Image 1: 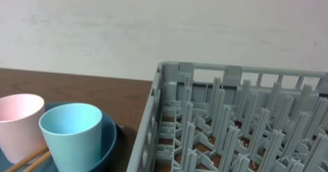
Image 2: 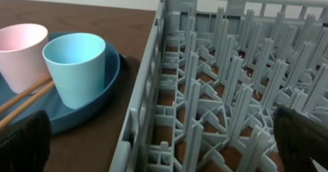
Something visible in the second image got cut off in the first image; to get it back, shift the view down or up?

Down.

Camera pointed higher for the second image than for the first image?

No.

